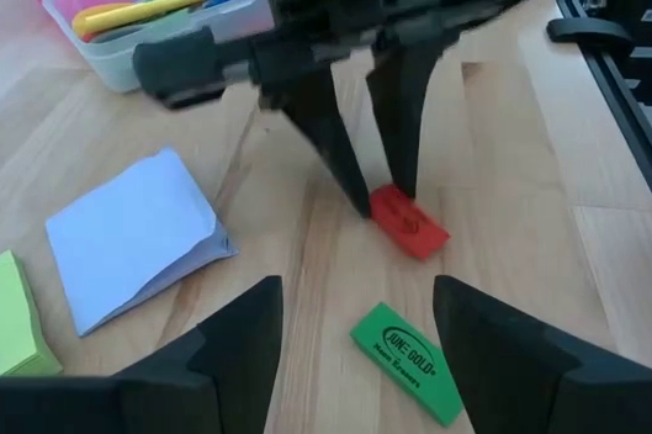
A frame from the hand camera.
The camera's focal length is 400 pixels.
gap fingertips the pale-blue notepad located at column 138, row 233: 12.6cm
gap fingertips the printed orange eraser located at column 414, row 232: 8.9cm
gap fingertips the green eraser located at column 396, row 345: 5.8cm
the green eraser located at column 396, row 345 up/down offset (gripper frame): down 4.3cm
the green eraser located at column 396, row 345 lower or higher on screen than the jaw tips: lower
